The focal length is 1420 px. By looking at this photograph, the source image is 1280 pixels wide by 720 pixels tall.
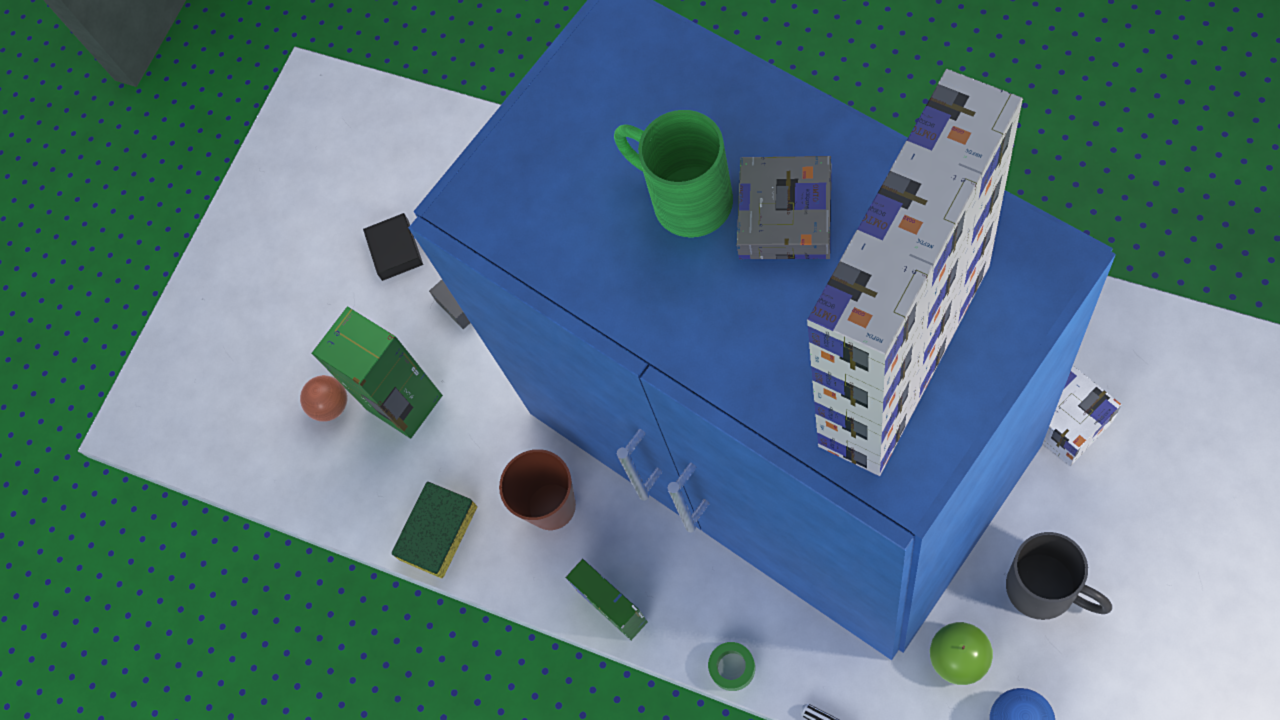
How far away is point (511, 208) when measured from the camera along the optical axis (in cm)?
124.3

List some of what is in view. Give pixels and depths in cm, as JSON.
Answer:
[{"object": "cup", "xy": [538, 489], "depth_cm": 167.8}, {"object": "mug", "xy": [1051, 578], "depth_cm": 155.6}]

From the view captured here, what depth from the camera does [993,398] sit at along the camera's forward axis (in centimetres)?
111.8

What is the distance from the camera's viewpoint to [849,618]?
1496 millimetres

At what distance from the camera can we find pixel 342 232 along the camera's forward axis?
1849 millimetres

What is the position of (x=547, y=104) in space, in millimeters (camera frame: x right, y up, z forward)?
(-83, 230, 1277)

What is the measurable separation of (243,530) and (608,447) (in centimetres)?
107.0

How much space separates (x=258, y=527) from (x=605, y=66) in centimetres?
138.3

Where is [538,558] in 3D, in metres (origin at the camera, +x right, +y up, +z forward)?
(-0.118, -0.231, 1.652)

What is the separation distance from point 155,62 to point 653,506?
5.463 feet

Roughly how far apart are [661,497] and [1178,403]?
596 millimetres

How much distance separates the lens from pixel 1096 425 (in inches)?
61.07

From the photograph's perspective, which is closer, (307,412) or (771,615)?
(771,615)

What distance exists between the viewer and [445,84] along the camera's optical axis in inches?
104.96

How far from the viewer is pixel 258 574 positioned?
2364 millimetres

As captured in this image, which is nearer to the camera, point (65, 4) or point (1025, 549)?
point (1025, 549)

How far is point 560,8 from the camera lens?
8.830 ft

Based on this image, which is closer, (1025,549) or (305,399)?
(1025,549)
